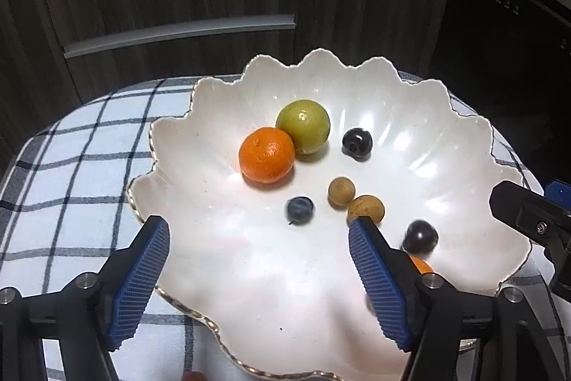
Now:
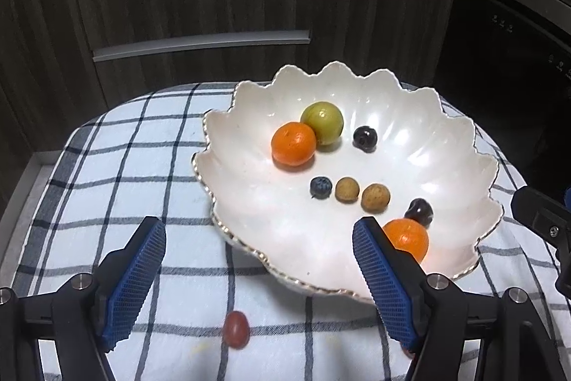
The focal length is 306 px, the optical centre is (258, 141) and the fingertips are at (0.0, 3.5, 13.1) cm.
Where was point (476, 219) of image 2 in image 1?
[499, 252]
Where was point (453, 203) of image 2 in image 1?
[465, 226]
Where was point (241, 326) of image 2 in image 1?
out of view
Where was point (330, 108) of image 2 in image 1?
[313, 108]
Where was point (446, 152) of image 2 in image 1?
[457, 160]
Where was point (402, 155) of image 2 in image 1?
[402, 163]
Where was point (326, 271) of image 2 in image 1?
[303, 326]
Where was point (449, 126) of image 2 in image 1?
[461, 127]
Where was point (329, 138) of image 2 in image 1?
[312, 146]
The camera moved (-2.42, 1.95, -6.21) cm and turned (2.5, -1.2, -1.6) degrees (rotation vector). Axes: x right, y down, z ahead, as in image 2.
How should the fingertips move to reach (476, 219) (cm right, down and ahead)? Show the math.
Same point in image 1: (499, 252)
Lens distortion: too large to triangulate
Depth by eye ≈ 20.4 cm
Right of the camera ≈ 18.5 cm
Down from the camera ≈ 6.6 cm
From the fingertips = (right, down, depth) - fingertips = (18.5, 6.6, 20.4) - (0.0, 3.5, 13.1) = (18.5, 3.1, 7.3) cm
Between the fingers? no
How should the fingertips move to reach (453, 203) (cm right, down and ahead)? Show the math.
Same point in image 1: (465, 226)
Lens distortion: too large to triangulate
Depth by eye ≈ 24.7 cm
Right of the camera ≈ 18.8 cm
Down from the camera ≈ 6.0 cm
From the fingertips = (right, down, depth) - fingertips = (18.8, 6.0, 24.7) - (0.0, 3.5, 13.1) = (18.8, 2.5, 11.6) cm
Between the fingers? no
